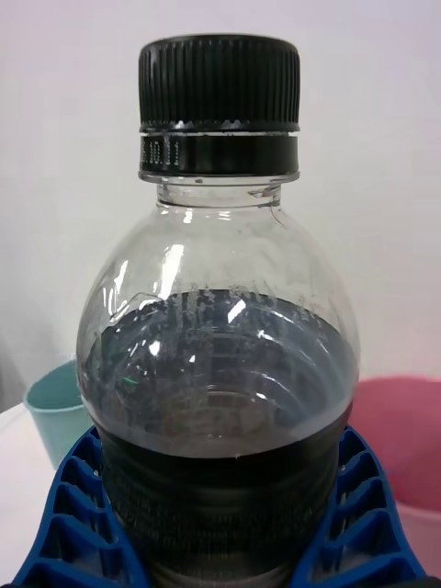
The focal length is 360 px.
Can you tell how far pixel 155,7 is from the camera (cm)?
44.6 cm
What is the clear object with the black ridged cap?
A plastic bottle
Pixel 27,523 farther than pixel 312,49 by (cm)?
20.8 cm
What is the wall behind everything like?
It is a plain, pale wall.
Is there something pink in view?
Yes, there is a pink container on the right.
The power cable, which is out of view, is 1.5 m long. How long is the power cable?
The power cable is 1.5 m long.
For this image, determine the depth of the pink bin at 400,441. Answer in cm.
36.7 cm
